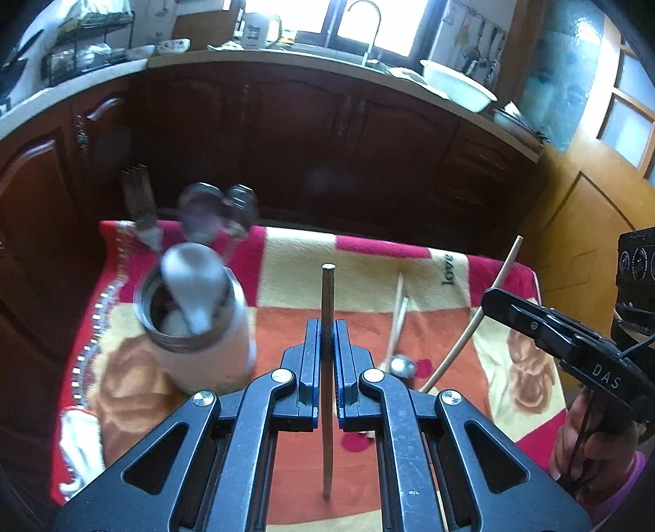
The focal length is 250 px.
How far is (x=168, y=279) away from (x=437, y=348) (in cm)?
34.2

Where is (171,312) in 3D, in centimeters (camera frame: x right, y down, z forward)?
(-13.2, 3.9, 18.9)

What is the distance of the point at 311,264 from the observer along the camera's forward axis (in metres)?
0.33

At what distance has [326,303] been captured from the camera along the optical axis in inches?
4.10

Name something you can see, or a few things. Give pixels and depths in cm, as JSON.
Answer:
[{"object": "utensil holder", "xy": [204, 351], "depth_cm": 15.6}, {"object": "upright darker chopstick", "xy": [327, 295], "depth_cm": 10.3}]

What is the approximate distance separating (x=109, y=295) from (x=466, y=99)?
1.24m

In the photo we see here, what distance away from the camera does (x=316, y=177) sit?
961 mm

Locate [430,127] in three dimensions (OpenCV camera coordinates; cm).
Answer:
(39.7, -52.3, 77.5)

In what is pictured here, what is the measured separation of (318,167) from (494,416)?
3.085 ft

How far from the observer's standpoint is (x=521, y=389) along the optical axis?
0.29 meters

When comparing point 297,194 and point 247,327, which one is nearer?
point 247,327

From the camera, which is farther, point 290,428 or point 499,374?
point 499,374

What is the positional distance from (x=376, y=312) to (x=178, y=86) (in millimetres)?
968

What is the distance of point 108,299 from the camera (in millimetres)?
257

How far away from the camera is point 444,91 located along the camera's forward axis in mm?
751

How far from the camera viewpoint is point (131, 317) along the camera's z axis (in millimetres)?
249

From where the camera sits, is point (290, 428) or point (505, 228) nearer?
point (290, 428)

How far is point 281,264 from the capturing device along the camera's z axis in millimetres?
325
